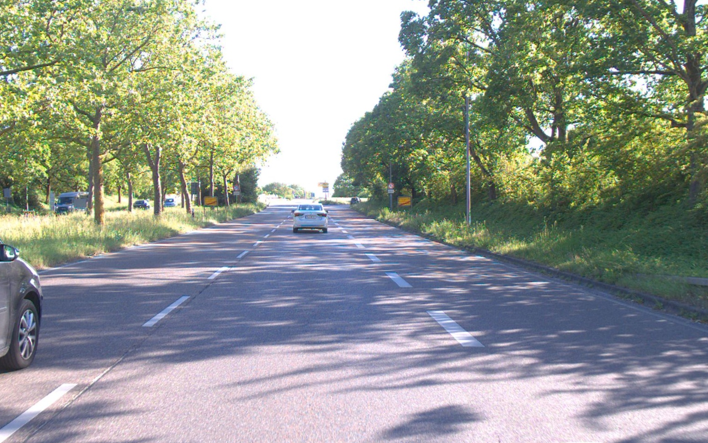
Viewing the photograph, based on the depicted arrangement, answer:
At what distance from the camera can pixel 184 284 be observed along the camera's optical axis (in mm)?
14866

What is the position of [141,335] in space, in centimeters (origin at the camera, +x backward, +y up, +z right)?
(-901, -131, -256)

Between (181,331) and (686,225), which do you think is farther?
(686,225)

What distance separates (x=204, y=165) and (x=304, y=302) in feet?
206

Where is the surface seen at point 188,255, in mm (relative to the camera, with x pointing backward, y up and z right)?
(-22935, -1003, -5107)

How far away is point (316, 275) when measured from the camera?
55.6ft

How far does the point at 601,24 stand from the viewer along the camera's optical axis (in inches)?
837

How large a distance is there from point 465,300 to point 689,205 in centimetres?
956

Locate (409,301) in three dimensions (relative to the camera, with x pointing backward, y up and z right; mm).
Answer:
(-12471, -1271, 917)

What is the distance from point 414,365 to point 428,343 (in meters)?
1.19

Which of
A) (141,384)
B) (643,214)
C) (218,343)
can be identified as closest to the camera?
(141,384)

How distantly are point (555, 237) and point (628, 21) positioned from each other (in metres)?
6.86

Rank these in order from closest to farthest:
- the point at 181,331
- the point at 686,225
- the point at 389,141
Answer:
the point at 181,331
the point at 686,225
the point at 389,141

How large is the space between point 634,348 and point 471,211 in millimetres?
36255

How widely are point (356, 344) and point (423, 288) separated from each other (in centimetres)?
608

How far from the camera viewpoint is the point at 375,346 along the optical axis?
856cm

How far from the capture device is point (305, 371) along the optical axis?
23.5 feet

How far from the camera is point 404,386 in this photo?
6637 mm

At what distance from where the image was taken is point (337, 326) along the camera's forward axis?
9809 mm

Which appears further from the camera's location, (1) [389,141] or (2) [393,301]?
(1) [389,141]

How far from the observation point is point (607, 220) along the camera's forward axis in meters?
24.1

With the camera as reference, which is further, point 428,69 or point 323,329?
point 428,69

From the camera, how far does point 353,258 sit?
22330mm
